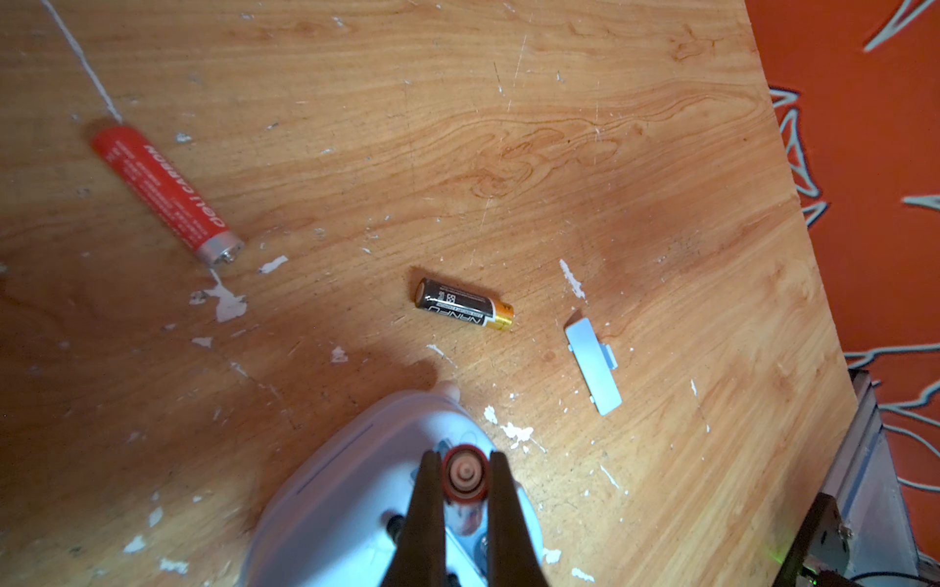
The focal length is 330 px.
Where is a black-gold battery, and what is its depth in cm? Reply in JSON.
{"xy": [438, 298], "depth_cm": 15.0}
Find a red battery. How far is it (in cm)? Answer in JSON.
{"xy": [125, 149], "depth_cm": 10.5}
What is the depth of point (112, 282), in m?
0.110
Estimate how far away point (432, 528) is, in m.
0.068
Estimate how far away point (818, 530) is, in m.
0.317
